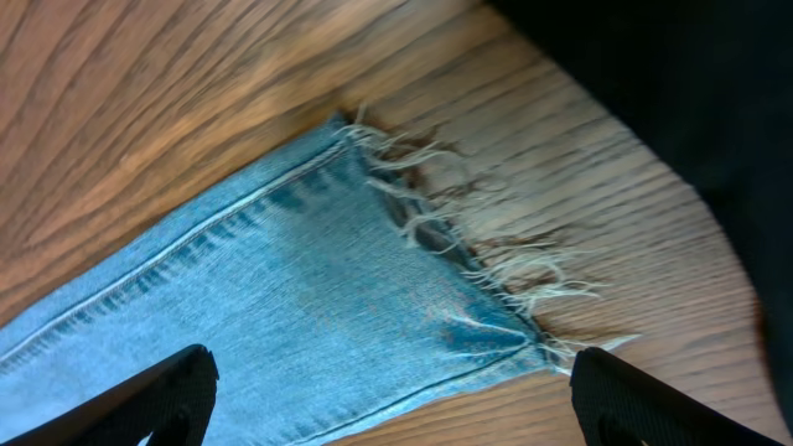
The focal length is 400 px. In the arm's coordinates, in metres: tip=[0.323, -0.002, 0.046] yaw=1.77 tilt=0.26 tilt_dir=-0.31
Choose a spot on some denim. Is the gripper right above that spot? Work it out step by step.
Denim: pixel (276, 274)
Spot straight below the gripper: (414, 228)
Offset right in the image ≈ -0.055 m
Offset up in the image ≈ -0.031 m
Image right, in the arm's axes = (cos(yaw), sin(yaw)) = (cos(1.77), sin(1.77)) = (-0.198, 0.980)
Image up, in the arm's axes = (-sin(yaw), cos(yaw)) = (-0.980, -0.198)
Move = offset right · image right + offset up · image up = -0.055 · (-0.198, 0.980) + (-0.031) · (-0.980, -0.198) = (0.041, -0.048) m
New position = tip + move = (0.323, -0.002) + (0.041, -0.048) = (0.364, -0.050) m
Distance to move = √(0.041² + (-0.048)²) = 0.063 m
Lined up (within 0.02 m)? 0.063 ≥ 0.02, so no
